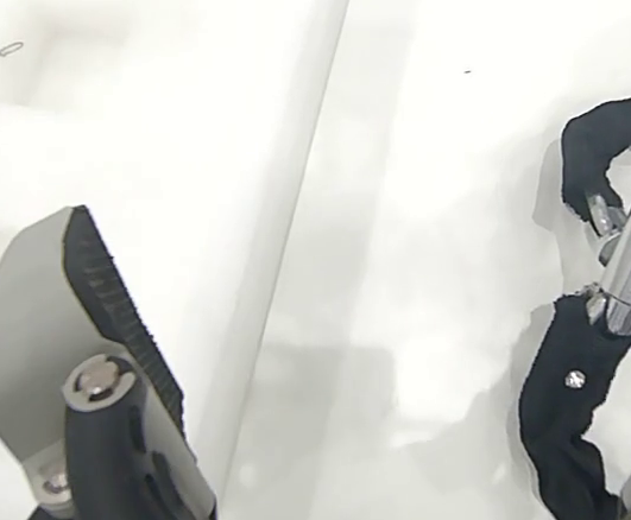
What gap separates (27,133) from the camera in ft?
0.75

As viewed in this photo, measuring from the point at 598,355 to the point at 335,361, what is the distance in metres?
0.10

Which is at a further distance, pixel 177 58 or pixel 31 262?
pixel 177 58

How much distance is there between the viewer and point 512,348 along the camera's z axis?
217 millimetres

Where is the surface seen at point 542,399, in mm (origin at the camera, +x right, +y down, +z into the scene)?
(79, 50, 193)

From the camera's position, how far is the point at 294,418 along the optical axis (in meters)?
0.22

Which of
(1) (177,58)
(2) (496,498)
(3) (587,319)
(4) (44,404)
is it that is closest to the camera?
(4) (44,404)

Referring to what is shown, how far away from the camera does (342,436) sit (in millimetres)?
219

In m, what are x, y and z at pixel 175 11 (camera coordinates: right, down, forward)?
(-0.057, -0.101, 0.235)

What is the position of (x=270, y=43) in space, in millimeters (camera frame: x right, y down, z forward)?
(-18, -84, 223)

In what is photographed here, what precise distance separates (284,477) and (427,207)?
118mm

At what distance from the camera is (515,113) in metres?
0.24

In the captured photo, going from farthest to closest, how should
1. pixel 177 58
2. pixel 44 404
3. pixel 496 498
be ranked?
pixel 177 58 → pixel 496 498 → pixel 44 404

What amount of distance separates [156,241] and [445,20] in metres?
0.16

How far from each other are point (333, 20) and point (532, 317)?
15.0cm

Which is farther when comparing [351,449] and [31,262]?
[351,449]

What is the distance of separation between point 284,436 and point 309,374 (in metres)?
0.02

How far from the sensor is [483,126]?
0.24m

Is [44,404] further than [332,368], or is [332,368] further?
[332,368]

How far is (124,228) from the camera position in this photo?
0.21 meters

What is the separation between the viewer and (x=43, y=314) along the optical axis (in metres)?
0.09

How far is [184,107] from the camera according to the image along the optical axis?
0.22 m

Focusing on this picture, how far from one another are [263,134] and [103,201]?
0.206ft
